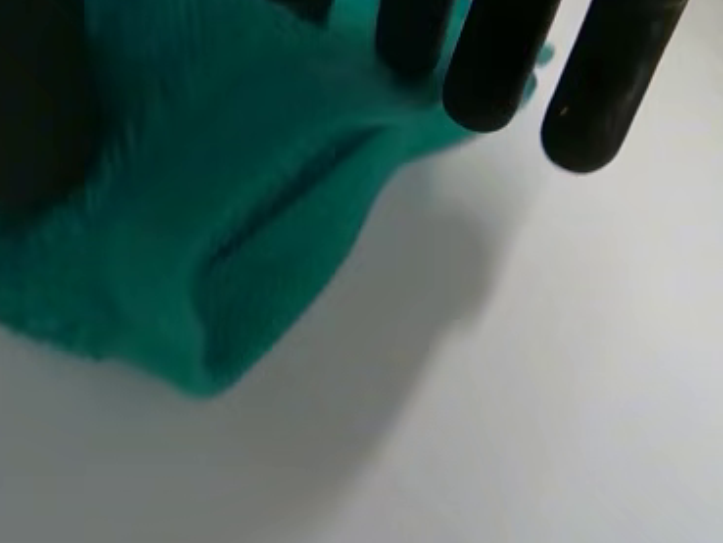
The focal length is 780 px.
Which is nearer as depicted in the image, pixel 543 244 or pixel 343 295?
pixel 343 295

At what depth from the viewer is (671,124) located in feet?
1.045

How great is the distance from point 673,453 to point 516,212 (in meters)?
0.070

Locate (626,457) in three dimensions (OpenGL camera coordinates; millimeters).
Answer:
(57, -40, -173)

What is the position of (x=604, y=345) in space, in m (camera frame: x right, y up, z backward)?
(0.059, -0.018, -0.194)

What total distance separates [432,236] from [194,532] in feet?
0.308

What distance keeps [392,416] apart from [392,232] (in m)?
0.048

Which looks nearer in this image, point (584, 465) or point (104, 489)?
point (104, 489)

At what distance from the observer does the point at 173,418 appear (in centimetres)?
12.0

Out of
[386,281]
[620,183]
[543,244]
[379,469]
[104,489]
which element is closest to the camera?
[104,489]

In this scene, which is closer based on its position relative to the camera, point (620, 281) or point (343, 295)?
point (343, 295)

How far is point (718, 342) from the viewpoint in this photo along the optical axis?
0.737 ft

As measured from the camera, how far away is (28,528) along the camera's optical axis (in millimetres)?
101

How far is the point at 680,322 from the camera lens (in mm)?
220

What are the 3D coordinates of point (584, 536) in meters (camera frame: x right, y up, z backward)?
(0.042, -0.049, -0.153)

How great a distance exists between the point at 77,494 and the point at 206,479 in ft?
0.063

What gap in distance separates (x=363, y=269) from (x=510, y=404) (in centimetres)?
4.1

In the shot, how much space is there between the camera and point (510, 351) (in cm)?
17.4

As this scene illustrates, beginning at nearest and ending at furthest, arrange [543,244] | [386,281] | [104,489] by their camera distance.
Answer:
[104,489], [386,281], [543,244]

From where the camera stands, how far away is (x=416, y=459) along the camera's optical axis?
0.465ft

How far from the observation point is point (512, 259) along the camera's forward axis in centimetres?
19.5

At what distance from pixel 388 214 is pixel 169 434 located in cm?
8.1

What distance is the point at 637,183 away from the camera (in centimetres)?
26.1
